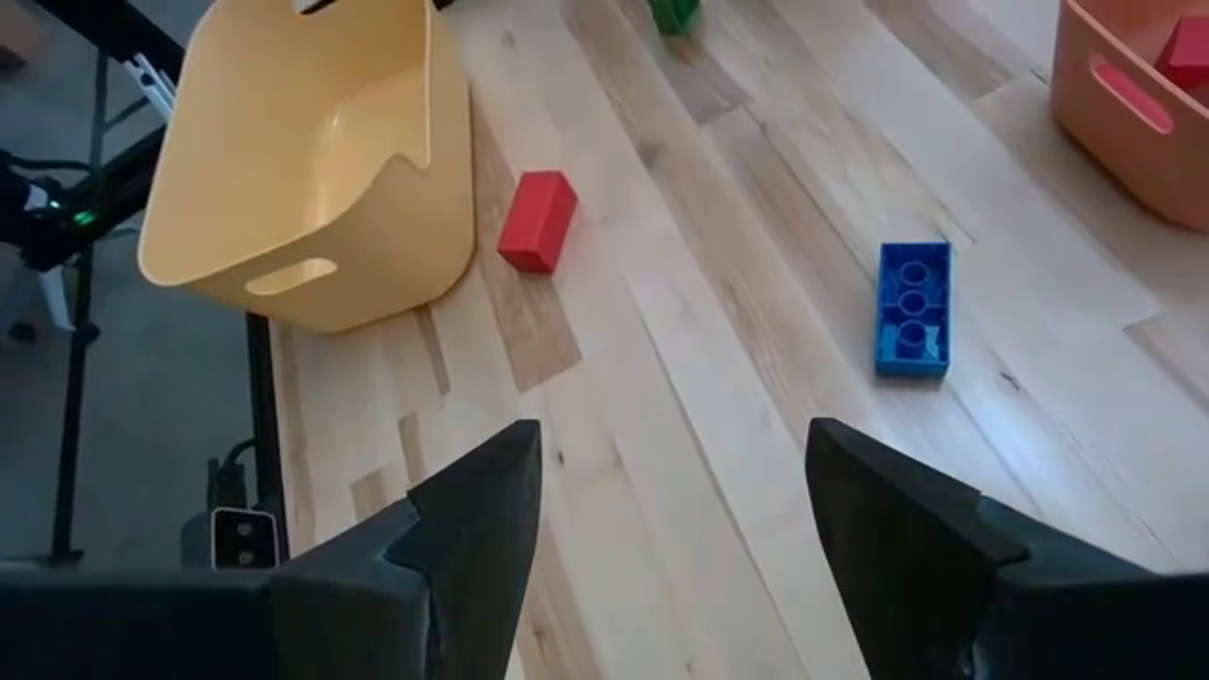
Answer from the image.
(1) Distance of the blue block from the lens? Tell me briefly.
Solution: 11.8 inches.
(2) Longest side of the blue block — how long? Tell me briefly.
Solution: My estimate is 2.6 inches.
